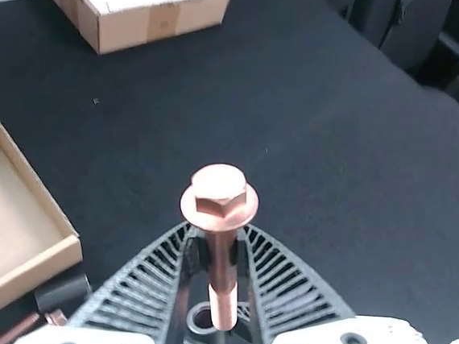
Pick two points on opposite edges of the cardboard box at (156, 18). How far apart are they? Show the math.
Physical size ~ 19.3 cm
Opposite edges: (68, 18), (222, 18)
Apparent size = 222 - 68 = 154 px
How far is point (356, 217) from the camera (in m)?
0.41
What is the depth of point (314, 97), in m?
0.49
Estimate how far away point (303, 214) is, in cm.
38.1
